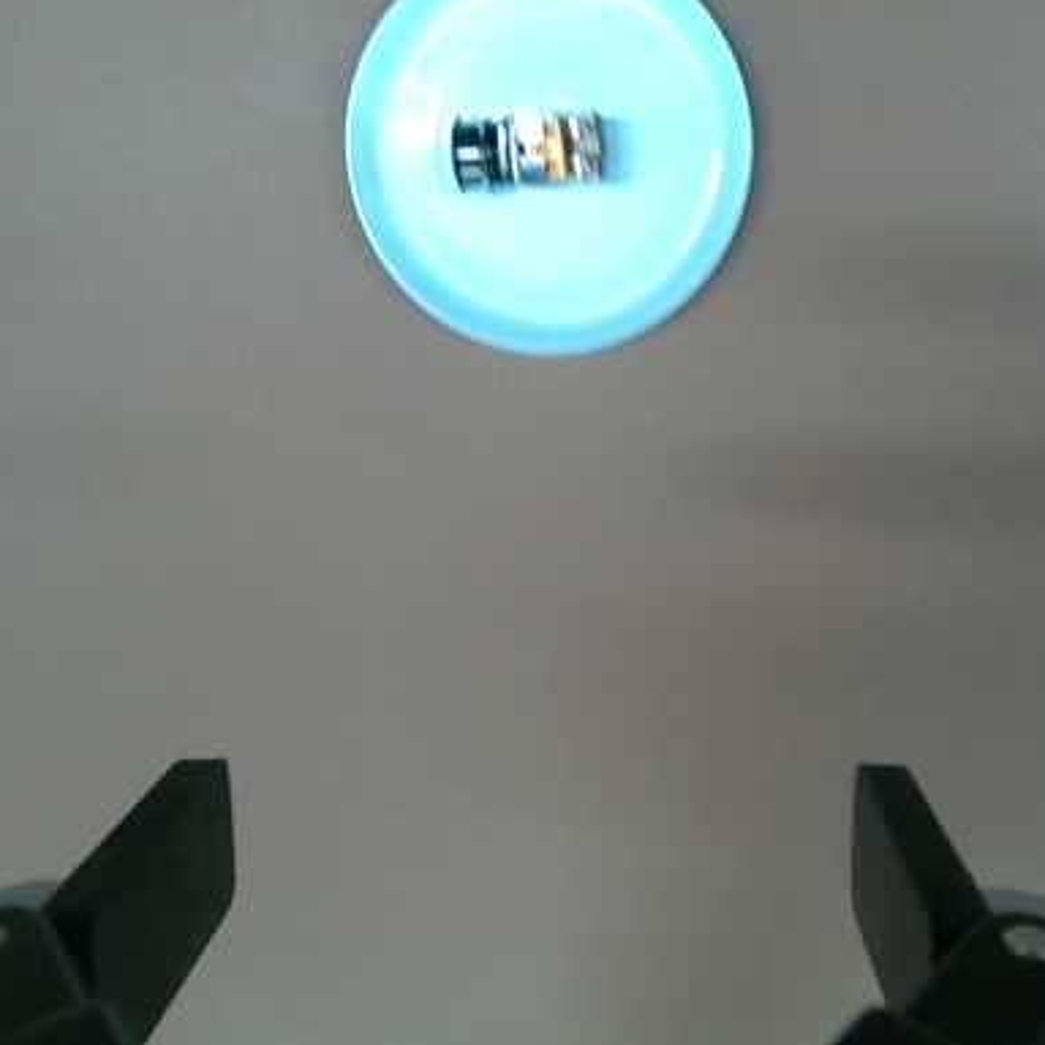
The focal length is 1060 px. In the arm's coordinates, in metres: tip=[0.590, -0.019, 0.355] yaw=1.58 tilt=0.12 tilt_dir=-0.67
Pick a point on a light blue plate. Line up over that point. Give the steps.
Light blue plate: pixel (532, 17)
Where the gripper would land: (645, 414)
Gap right in the image ~ -0.048 m
Gap up in the image ~ 0.185 m
Image right, in the arm's axes = (cos(yaw), sin(yaw)) = (cos(1.58), sin(1.58)) = (-0.009, 1.000)
Image up, in the arm's axes = (-sin(yaw), cos(yaw)) = (-1.000, -0.009)
Move = gap right * image right + gap up * image up = -0.048 * (-0.009, 1.000) + 0.185 * (-1.000, -0.009) = (-0.185, -0.050) m
Goal = tip + move = (0.590, -0.019) + (-0.185, -0.050) = (0.405, -0.069) m
Distance to move = sqrt((-0.185)**2 + (-0.050)**2) = 0.192 m
Lined up before moving (within 0.02 m)? 0.192 >= 0.02, so no
